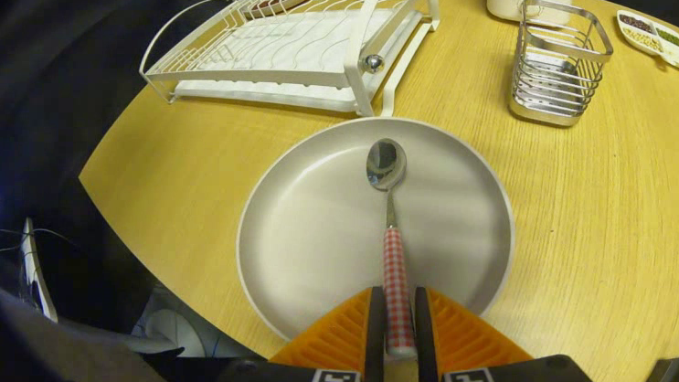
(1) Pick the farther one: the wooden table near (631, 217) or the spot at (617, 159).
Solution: the spot at (617, 159)
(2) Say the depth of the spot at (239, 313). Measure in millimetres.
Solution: roughly 213 mm
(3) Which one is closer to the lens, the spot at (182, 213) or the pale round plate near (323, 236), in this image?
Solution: the pale round plate near (323, 236)
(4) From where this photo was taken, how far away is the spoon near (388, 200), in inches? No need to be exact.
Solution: roughly 8 in
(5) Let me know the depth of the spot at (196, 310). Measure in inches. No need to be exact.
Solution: roughly 9 in
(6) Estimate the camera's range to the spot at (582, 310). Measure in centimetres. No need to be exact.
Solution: roughly 13 cm
